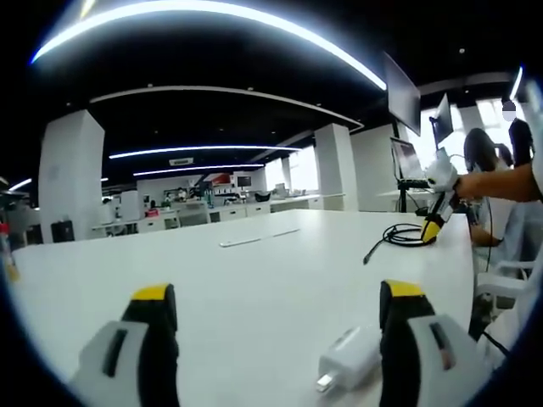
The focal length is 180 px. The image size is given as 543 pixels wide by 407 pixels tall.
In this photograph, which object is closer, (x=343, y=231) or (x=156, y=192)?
(x=343, y=231)

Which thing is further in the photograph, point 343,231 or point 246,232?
point 246,232

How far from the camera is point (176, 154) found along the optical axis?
199.85 inches

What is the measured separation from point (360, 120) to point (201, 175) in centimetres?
561.1

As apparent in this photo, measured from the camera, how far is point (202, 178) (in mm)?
6045

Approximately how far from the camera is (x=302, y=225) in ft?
2.431

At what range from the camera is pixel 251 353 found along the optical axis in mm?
126

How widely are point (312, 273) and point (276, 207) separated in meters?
3.255

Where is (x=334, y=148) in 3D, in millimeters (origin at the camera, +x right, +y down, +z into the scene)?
(1563, -1438, 4421)

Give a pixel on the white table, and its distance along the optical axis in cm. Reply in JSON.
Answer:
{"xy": [254, 271], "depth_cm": 33.4}

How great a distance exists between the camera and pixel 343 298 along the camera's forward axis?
0.665ft

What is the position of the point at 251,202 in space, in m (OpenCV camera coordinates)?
(-0.517, -0.015, 3.792)

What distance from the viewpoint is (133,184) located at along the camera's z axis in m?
5.309

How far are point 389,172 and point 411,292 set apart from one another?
16.938 ft

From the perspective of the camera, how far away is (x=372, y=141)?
14.676 feet

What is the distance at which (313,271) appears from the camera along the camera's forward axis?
1.003ft

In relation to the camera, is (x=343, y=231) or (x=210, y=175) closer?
(x=343, y=231)

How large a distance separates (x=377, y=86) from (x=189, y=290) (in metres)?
3.789
